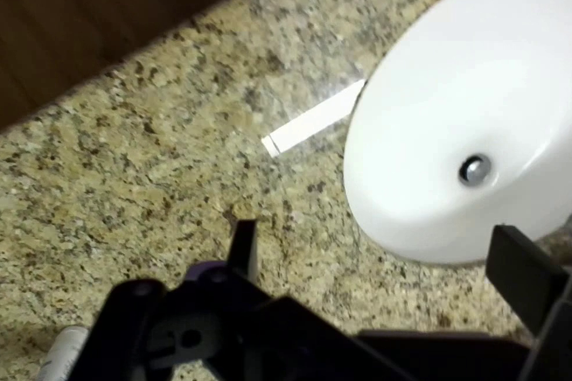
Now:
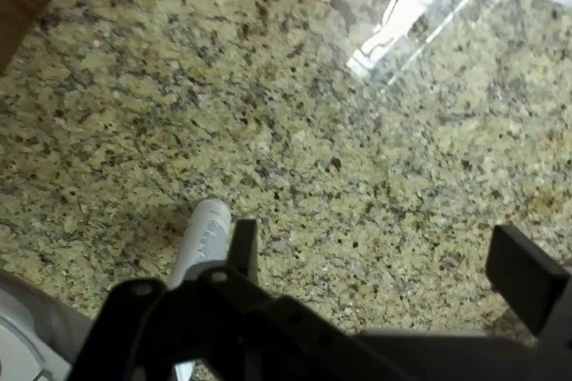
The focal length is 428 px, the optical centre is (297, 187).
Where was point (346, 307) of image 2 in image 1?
out of view
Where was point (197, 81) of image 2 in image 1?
[95, 239]
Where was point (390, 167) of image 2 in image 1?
hidden
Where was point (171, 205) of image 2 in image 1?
[38, 324]
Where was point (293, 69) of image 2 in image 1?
[179, 248]
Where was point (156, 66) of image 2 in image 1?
[62, 219]
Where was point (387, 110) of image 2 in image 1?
hidden
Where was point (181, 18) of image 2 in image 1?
[97, 192]
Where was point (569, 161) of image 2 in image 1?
hidden
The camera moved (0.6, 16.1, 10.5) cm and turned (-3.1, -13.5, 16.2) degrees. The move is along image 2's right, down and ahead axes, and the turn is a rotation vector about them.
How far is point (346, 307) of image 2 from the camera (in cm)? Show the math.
Same point in image 1: out of view, so can't triangulate
Depth by eye ≈ 47.6 cm
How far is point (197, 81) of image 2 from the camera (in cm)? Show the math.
Same point in image 1: (95, 239)
Lens distortion: small
Corrected for the turn = (95, 239) rotated by (3.1, 13.5, -16.2) degrees = (225, 249)
Disparity in y = 249 − 81 = 168 px
Pixels from centre = 249 − 187 = 62 px
Depth = (focal length × move down − pixels from centre × move ahead) / disparity = (428 × 16.1 − 62 × 10.5) / 168 = (6890.8 − 651) / 168 = 6239.8 / 168 = 37.1 cm
